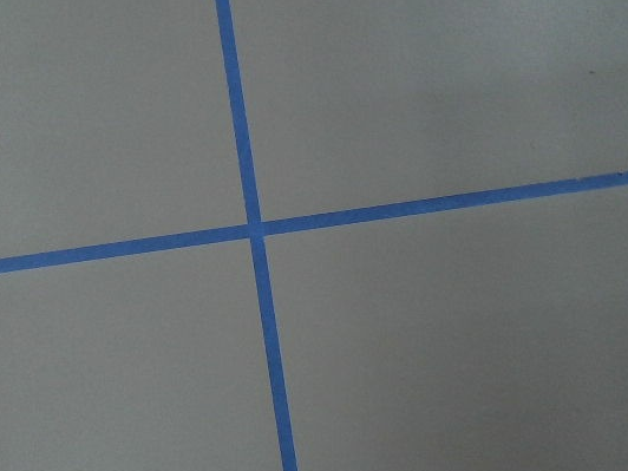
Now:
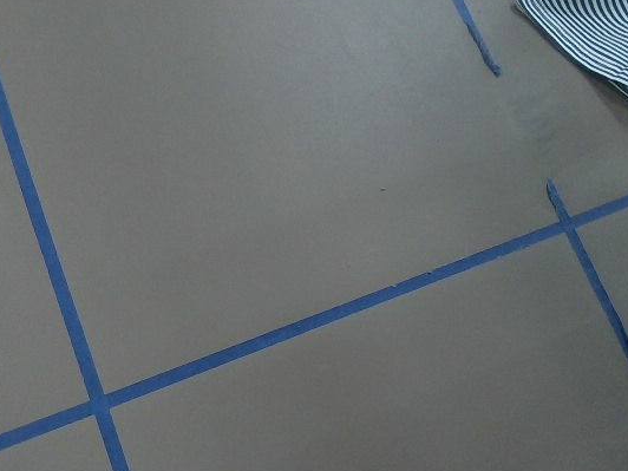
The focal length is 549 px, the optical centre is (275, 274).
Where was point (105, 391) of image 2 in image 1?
[263, 219]
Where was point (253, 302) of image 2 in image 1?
[423, 164]
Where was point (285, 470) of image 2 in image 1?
[418, 334]
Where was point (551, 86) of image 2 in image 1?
out of view
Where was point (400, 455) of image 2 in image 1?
[538, 350]
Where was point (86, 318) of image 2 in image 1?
[258, 145]
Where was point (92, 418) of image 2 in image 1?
[247, 240]
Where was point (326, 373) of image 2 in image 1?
[482, 252]
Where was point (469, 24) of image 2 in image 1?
out of view
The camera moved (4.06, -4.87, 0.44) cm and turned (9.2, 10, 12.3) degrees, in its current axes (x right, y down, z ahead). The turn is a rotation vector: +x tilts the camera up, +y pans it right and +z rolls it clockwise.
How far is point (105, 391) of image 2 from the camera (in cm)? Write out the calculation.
Same point in image 1: (263, 219)
Lens distortion: small
Without the rotation = (263, 219) rotated by (-9.2, -10, -12.3) degrees = (164, 321)
Disparity in y = 321 − 391 = -70 px
Pixels from centre = 321 − 274 = 47 px
Depth = (focal length × move down − pixels from centre × move ahead) / disparity = (549 × (-4.87) − 47 × 0.44) / (-70) = (-2673.63 − 20.68) / (-70) = -2694.31 / (-70) = 38.5 cm
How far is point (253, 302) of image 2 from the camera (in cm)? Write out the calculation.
Same point in image 1: (423, 164)
Lens distortion: small
Without the rotation = (423, 164) rotated by (-9.2, -10, -12.3) degrees = (306, 237)
Disparity in y = 237 − 302 = -65 px
Pixels from centre = 237 − 274 = -37 px
Depth = (focal length × move down − pixels from centre × move ahead) / disparity = (549 × (-4.87) − (-37) × 0.44) / (-65) = (-2673.63 − (-16.28)) / (-65) = -2657.35 / (-65) = 40.9 cm
